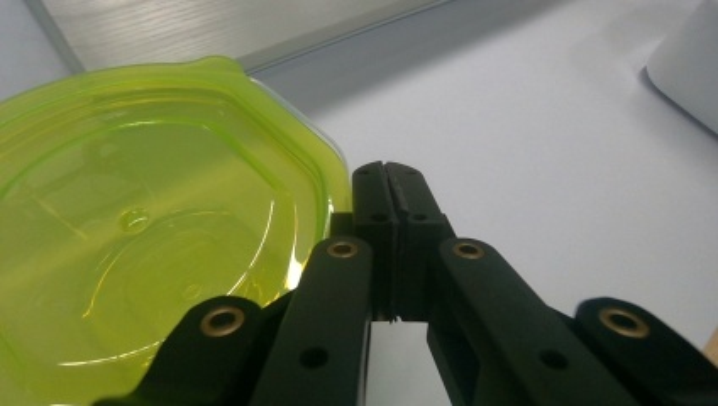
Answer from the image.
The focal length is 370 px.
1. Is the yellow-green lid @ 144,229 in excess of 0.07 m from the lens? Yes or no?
yes
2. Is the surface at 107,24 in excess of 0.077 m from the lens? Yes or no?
yes
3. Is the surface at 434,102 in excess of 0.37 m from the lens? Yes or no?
no
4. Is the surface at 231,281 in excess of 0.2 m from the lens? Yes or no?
no
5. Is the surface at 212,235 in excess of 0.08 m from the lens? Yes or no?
yes
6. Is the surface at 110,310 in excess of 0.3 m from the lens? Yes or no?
no
